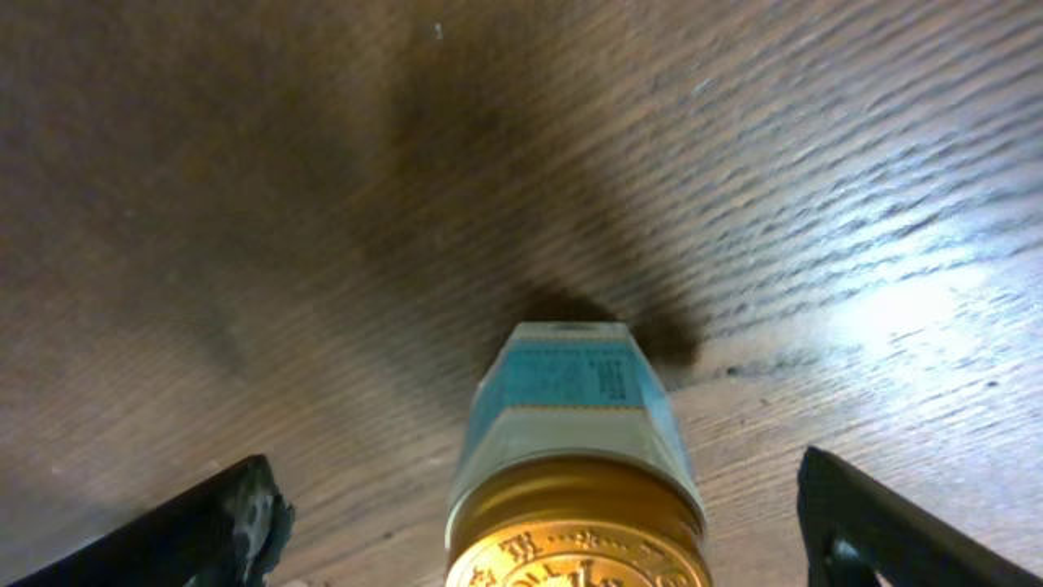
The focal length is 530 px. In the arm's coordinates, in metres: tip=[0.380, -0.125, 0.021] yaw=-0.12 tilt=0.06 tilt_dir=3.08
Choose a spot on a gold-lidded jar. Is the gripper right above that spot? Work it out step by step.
Gold-lidded jar: pixel (571, 475)
Where the gripper would land: (524, 385)
Error right in the picture ≈ 0.009 m
Error up in the picture ≈ 0.017 m (as if seen from straight overhead; perspective puts the point's pixel below the landing spot)
Picture right, in the arm's axes = (cos(yaw), sin(yaw)) = (cos(-0.12), sin(-0.12)) = (0.993, -0.120)
Picture up, in the arm's axes = (-sin(yaw), cos(yaw)) = (0.120, 0.993)
Move = error right × picture right + error up × picture up = 0.009 × (0.993, -0.120) + 0.017 × (0.120, 0.993) = (0.011, 0.016) m
Target = tip + move = (0.380, -0.125) + (0.011, 0.016) = (0.391, -0.109) m
Distance to move = √(0.011² + 0.016²) = 0.019 m
Lined up (within 0.02 m)? 0.019 < 0.02, so yes
